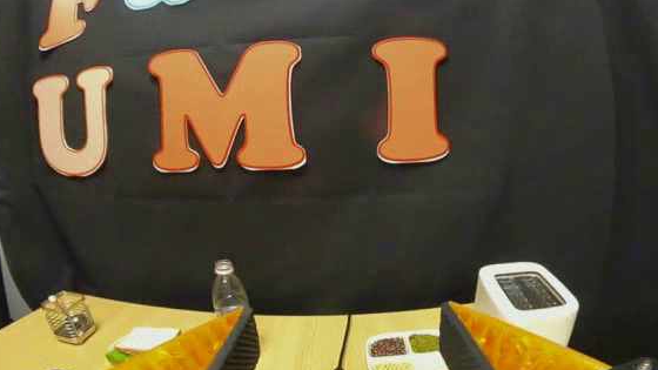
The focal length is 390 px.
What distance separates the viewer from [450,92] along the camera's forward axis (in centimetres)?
77.8

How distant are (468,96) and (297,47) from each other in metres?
0.399

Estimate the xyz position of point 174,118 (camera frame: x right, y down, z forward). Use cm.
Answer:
(-35.4, -16.6, 79.6)

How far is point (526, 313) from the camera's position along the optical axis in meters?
0.411

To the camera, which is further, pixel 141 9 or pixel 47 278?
pixel 47 278

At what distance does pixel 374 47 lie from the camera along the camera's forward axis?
0.766 meters

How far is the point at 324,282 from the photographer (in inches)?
33.46

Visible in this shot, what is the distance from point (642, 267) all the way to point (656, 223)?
0.431 ft

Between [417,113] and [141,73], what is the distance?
0.659 m

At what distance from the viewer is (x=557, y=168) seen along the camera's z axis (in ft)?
2.588

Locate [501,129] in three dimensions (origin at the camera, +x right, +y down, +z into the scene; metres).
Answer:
(0.392, -0.136, 0.785)

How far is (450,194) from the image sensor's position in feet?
2.654

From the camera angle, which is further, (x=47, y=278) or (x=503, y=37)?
(x=47, y=278)

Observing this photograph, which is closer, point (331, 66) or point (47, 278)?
point (331, 66)

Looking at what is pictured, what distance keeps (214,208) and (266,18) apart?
50.4cm

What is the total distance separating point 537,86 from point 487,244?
44.5cm

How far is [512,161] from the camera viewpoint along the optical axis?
79.3cm

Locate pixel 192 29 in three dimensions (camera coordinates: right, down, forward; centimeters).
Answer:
(-32.7, -40.4, 77.3)

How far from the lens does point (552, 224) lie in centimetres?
80.7

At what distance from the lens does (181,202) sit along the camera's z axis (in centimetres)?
83.3

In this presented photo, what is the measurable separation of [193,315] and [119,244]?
28.5 centimetres
